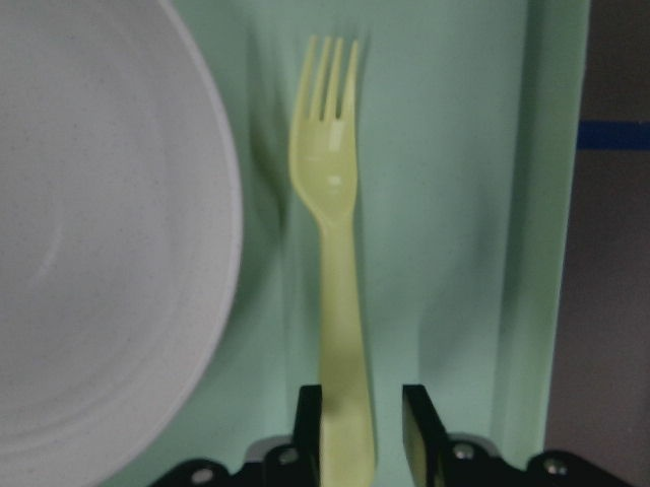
Say how far the tool tip is from the plate located at [92, 255]. I need it in centimeters.
About 10.5 centimeters.
Say how far the tool tip is from the yellow fork located at [330, 182]. I need it in centimeters.
About 8.0 centimeters.
